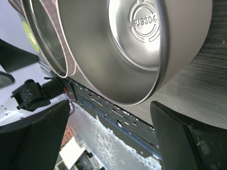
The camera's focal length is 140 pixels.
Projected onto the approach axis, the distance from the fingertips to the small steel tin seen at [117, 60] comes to 4.7 cm.
